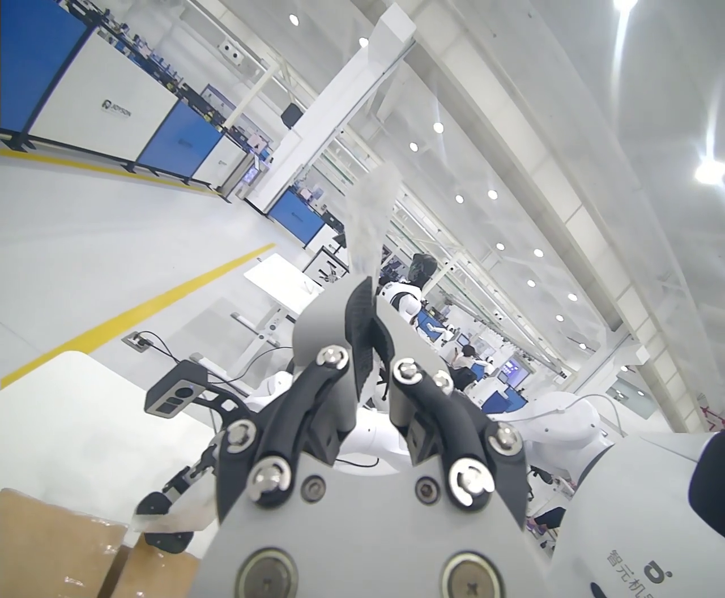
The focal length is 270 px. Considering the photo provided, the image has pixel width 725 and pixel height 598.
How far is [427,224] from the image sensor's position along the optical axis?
6.42m

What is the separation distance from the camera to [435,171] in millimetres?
5937

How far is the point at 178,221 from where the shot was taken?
2976 millimetres

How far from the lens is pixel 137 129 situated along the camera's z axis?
2705mm

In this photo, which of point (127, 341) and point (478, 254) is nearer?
point (127, 341)

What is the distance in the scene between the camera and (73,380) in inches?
18.09

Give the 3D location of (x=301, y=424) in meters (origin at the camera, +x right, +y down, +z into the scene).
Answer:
(-0.019, 0.035, 0.074)

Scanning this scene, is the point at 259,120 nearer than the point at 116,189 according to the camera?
No

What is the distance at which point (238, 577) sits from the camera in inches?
1.80

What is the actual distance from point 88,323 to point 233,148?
4252mm

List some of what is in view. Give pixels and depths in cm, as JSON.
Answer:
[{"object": "white partition panel", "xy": [116, 110], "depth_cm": 232.3}]

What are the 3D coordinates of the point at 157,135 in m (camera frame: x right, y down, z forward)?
(-2.493, -1.917, 2.995)

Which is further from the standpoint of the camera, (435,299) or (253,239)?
(435,299)

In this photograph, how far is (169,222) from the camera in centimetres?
278.4

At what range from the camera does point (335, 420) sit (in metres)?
0.09

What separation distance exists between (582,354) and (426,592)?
777.9cm

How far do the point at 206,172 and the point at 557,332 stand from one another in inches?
309.61

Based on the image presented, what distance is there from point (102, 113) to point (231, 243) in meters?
1.79
